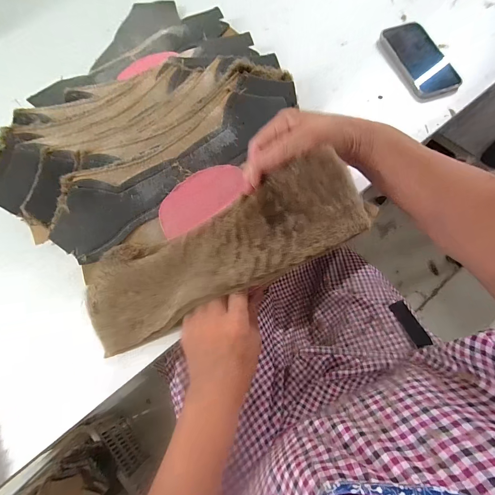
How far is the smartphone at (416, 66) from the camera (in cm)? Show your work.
Edges: (392, 27), (443, 95)
Actual size parallel to the image plane ≈ 14.4 cm
Apparent size = sqrt((443 - 392)^2 + (95 - 27)^2) = 85 px
Focal length ≈ 260 px
Depth = focal length * actual size / apparent size = 260 * 14.4 / 85 = 44.0 cm
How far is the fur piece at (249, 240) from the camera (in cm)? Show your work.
Edges: (90, 317), (354, 185)
Actual size parallel to the image plane ≈ 33.4 cm
Apparent size = sqrt((354 - 90)^2 + (317 - 185)^2) = 295 px
Depth = focal length * actual size / apparent size = 260 * 33.4 / 295 = 29.4 cm
